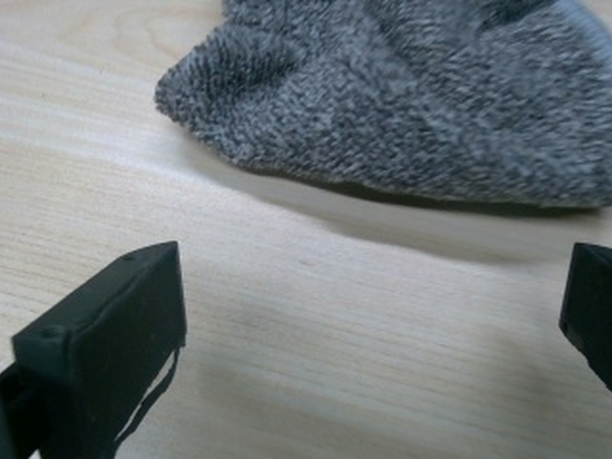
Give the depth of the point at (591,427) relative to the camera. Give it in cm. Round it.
9 cm

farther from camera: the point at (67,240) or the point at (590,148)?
the point at (67,240)

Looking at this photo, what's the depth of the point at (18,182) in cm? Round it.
14 cm

